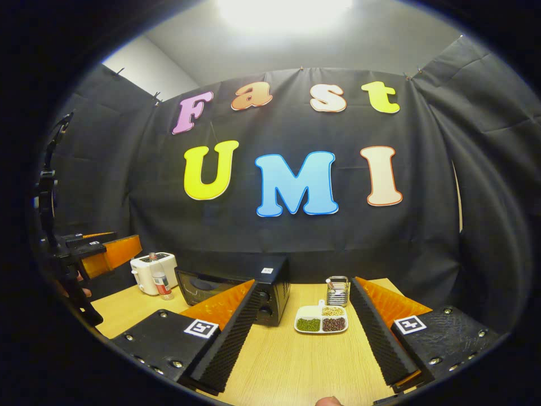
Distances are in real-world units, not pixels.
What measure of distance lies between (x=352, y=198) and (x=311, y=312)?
0.570 metres

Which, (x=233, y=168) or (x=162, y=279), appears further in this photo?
(x=233, y=168)

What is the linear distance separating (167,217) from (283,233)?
667mm

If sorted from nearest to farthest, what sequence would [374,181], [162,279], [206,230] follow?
[162,279], [374,181], [206,230]

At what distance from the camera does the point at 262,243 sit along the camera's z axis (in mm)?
814

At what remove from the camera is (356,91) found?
34.43 inches

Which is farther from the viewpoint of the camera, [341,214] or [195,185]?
[195,185]

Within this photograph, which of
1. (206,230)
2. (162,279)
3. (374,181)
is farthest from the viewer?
(206,230)

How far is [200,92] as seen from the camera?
3.354 feet

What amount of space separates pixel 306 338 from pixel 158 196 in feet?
3.456

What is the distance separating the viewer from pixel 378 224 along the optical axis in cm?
70.3

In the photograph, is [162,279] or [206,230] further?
[206,230]

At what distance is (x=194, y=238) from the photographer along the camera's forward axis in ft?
2.912

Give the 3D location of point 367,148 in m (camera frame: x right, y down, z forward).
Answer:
(0.476, -0.324, 0.774)

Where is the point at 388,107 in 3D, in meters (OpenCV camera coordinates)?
(0.713, -0.713, 0.807)

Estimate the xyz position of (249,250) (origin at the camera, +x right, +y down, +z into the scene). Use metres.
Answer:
(-0.103, 0.251, 0.825)

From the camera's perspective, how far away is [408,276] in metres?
0.626

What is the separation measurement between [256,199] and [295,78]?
101.7 cm

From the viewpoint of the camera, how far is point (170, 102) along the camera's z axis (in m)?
1.028

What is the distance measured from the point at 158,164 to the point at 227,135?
0.484 m

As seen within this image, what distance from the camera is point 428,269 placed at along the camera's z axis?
59.1 centimetres

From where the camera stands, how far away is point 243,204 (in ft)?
2.833

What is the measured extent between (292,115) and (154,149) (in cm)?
90.6
